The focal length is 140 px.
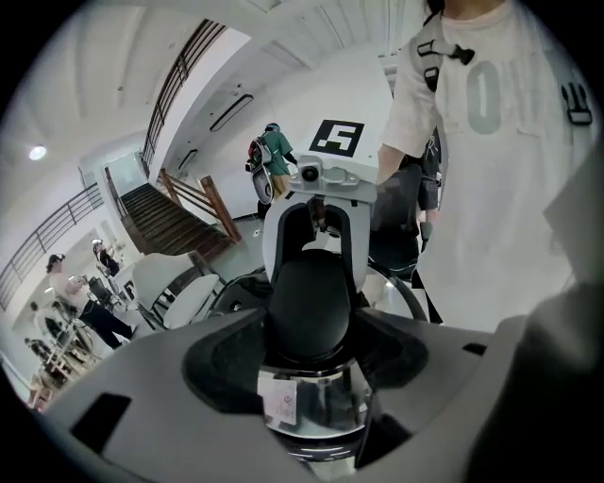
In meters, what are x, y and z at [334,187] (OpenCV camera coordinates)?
(0.031, -0.057, 0.146)

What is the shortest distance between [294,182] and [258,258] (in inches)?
71.14

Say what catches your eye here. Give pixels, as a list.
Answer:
- small sticker (280, 406)

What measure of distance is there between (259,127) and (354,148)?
316.8cm

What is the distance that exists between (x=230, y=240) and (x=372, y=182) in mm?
2836

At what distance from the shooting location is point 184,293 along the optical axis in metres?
0.759

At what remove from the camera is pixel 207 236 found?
2446mm

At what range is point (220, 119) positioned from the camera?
186.9cm

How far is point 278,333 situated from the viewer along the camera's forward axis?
7.6 centimetres

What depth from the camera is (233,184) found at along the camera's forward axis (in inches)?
132.79

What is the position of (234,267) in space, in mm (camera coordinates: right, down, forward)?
(-977, 374, 1833)

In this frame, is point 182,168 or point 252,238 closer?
point 252,238

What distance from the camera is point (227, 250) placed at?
2387mm

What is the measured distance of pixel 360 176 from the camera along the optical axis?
14.2 cm

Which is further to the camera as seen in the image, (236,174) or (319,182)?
(236,174)

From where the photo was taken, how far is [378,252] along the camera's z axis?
3.332 ft

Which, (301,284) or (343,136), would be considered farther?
(343,136)

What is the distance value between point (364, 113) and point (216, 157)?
346.9cm
